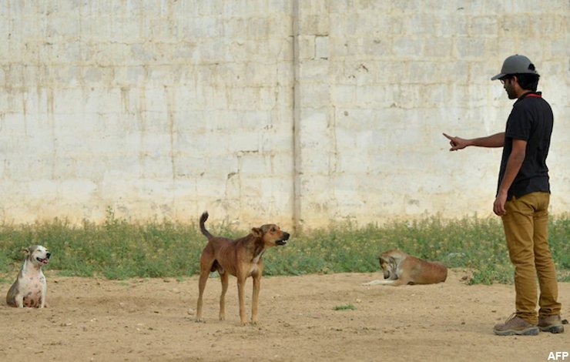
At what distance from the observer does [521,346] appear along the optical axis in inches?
587

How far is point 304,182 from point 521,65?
457 inches

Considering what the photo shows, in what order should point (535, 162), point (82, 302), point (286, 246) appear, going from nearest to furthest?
1. point (535, 162)
2. point (82, 302)
3. point (286, 246)

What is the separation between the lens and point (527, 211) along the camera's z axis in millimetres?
15602

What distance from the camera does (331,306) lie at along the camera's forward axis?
1950 cm

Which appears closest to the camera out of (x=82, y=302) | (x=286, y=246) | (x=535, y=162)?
(x=535, y=162)

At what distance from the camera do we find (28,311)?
18.7 metres

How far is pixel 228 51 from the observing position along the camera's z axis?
89.5 feet

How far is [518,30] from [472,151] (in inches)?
70.7

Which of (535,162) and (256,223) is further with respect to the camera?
(256,223)

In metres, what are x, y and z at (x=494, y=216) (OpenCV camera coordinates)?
(2.91, 0.50, 28.20)

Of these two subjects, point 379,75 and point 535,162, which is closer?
point 535,162

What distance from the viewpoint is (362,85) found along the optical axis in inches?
1086

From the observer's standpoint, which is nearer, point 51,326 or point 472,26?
point 51,326

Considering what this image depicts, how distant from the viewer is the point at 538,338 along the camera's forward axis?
15500mm

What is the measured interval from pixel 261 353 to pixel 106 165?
1291 centimetres

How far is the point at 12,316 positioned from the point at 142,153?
29.7 ft

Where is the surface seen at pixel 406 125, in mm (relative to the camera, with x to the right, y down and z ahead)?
(1663, -755, 27781)

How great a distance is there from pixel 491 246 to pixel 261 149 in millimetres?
3794

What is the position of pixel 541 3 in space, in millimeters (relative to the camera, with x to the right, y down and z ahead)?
(3564, -2471, 28203)

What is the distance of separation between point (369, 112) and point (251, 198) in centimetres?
200

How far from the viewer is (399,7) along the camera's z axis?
2766cm

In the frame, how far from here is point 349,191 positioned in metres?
27.6
